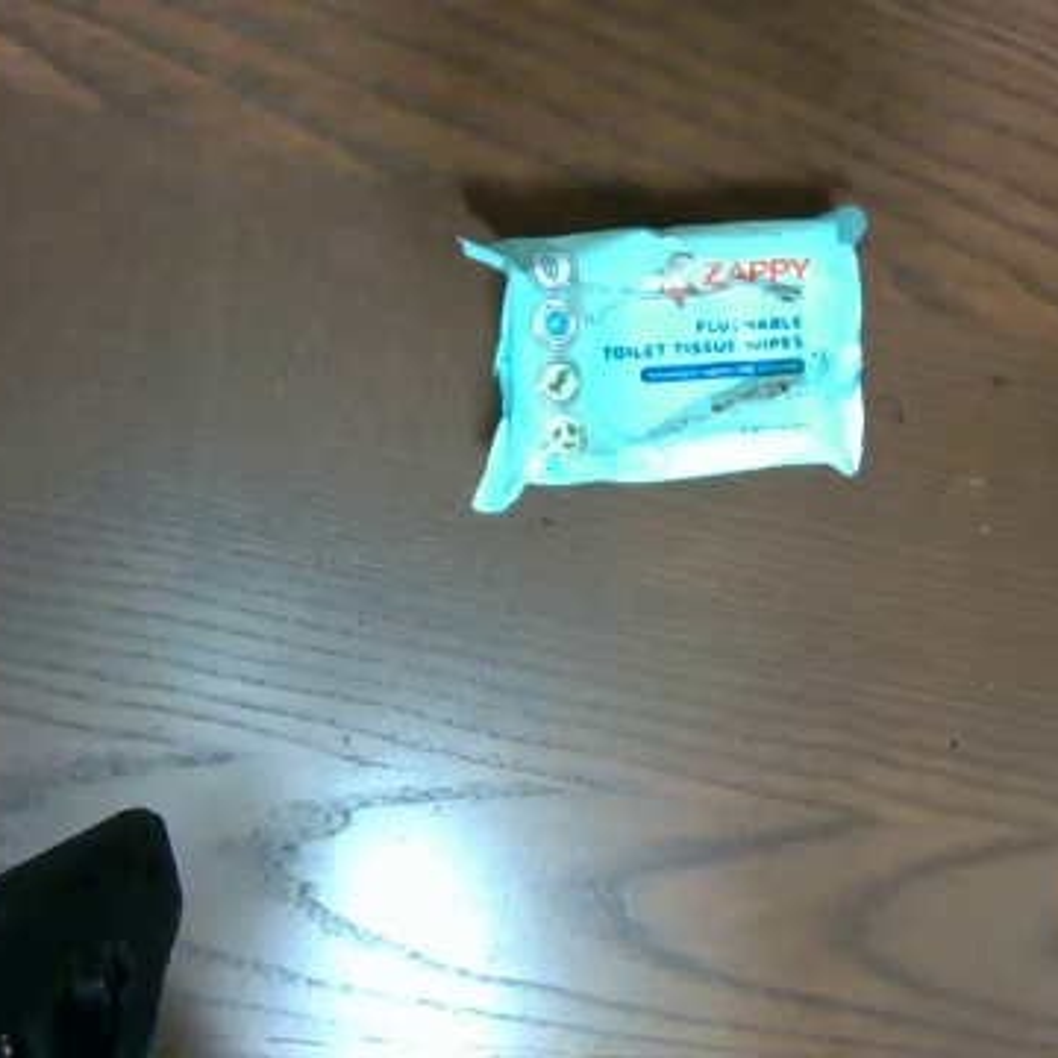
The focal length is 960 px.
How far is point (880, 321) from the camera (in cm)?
31.9
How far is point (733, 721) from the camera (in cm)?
33.3
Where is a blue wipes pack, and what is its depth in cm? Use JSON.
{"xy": [680, 365], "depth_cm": 27.5}
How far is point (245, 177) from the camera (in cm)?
27.1
